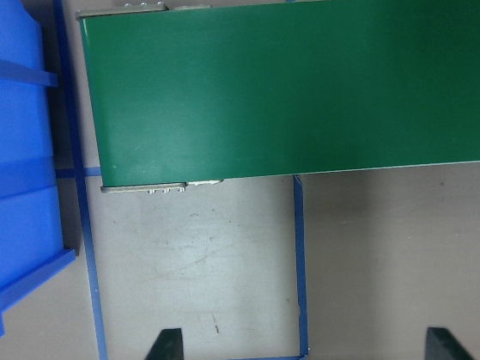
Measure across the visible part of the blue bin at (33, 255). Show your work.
Real span ≈ 25.4 cm
Edge pixels: (37, 24), (37, 286)
Span in pixels = 286 - 24 = 262 px
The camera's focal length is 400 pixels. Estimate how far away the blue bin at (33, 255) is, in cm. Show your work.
Distance = focal length * real span / span in pixels = 400 * 25.4 / 262 = 38.8 cm
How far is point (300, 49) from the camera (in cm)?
34.9
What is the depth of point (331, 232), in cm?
44.9
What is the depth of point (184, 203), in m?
0.440
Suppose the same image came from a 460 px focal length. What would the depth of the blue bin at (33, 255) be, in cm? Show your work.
Distance = focal length * real span / span in pixels = 460 * 25.4 / 262 = 44.6 cm
